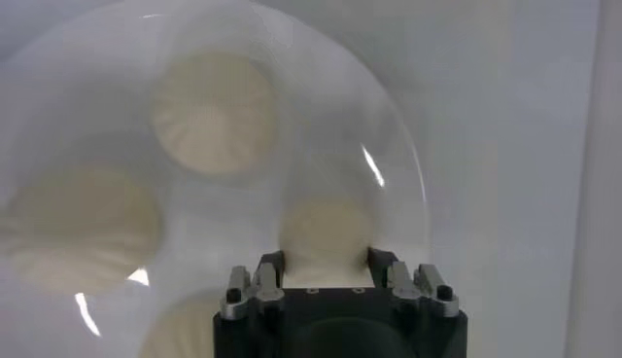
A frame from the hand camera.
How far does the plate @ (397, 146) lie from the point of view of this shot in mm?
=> About 247 mm.
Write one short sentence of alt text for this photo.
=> A black robot gripper reaches over a shiny round plate holding pale, round, dumpling-like items.
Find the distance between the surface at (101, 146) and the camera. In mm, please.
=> About 209 mm.
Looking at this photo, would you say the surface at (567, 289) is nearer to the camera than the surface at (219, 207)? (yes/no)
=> No.
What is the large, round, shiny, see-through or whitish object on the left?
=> It looks like a plate or shallow dish.
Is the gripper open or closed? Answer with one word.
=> Open
